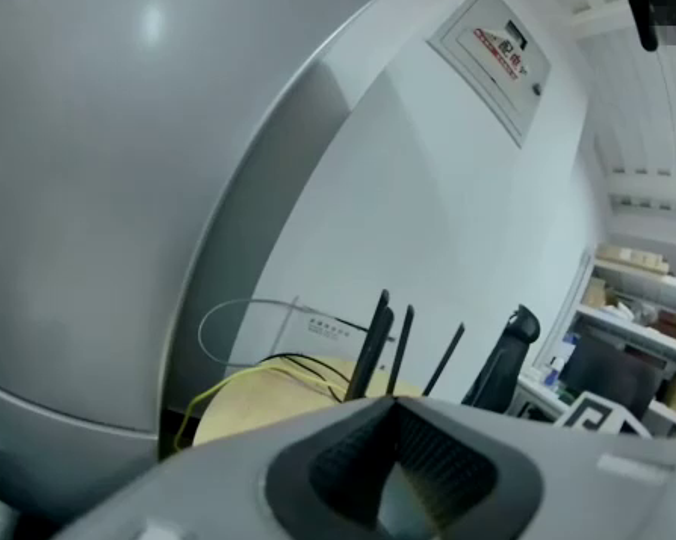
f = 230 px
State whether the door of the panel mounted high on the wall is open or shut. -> The panel door is shut.
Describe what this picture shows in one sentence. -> A tilted wide-angle view shows a room with a large grey surface on the left, a white wall, upright black antennas, loose cables and cluttered shelves on the right.
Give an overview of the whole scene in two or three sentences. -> The camera looks over a grey surface with a dark opening toward a white wall, with a large smooth grey object filling the left side. Black antennas and yellow, black and pale cables are near a light-coloured, rounded surface in the middle. On the right, shelves hold boxes and assorted items beneath a white ceiling.
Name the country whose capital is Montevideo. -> Uruguay
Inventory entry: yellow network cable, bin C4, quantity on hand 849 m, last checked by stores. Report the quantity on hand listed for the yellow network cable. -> The quantity on hand is 849 m.
Please determine how far apart the surface at (419, 142) and the antennas seen at (377, 341) are. No need to be exact. Use a full sentence. -> Taking depth into account, the surface at (419, 142) and the antennas seen at (377, 341) are 20 in apart.
Distance between the surface at (572, 204) and the surface at (304, 410) please
No need to be exact. Use a full sentence. -> The distance separating the surface at (572, 204) and the surface at (304, 410) is roughly 72 in.
Quick one: how much further out is the surface at (504, 298) than the antennas seen at (377, 341)? No need to be exact. Use a full sentence. -> Depth-wise, the surface at (504, 298) exceeds the antennas seen at (377, 341) by 19 in.
